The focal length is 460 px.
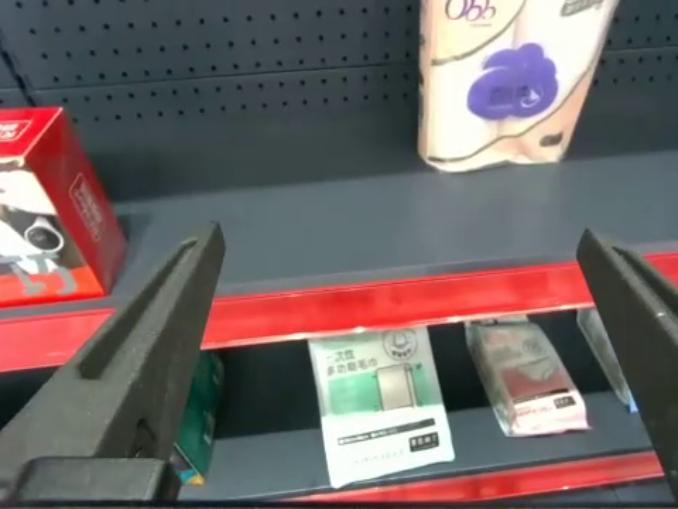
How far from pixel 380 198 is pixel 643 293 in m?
0.340

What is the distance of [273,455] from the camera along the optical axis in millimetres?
696

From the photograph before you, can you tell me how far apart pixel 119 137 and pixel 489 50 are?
0.420 m

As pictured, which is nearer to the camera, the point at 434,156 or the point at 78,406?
the point at 78,406

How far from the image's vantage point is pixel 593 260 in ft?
0.402

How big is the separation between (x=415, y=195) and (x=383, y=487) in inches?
16.03

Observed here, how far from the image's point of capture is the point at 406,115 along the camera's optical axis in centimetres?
55.9

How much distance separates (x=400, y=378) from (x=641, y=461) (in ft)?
1.181

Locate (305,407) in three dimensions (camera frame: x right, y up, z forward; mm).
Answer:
(-49, -239, 741)

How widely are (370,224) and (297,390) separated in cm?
44.2

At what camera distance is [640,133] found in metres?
0.493

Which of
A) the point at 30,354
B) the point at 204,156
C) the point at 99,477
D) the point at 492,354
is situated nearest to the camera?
the point at 99,477

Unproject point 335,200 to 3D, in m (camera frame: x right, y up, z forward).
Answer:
(-0.001, 0.050, 0.437)

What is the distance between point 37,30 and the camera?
1.728ft

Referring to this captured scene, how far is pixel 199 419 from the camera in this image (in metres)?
0.684

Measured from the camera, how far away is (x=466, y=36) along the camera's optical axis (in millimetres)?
363

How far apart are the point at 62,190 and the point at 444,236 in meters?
0.275

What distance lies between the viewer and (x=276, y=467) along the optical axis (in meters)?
0.684

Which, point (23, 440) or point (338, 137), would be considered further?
point (338, 137)

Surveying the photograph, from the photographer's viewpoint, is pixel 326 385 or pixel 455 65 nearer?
pixel 455 65

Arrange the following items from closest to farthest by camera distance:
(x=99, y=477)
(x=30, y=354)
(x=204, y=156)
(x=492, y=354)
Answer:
1. (x=99, y=477)
2. (x=30, y=354)
3. (x=204, y=156)
4. (x=492, y=354)

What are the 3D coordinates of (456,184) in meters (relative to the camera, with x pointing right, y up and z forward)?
(0.113, 0.066, 0.443)

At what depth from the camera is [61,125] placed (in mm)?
329
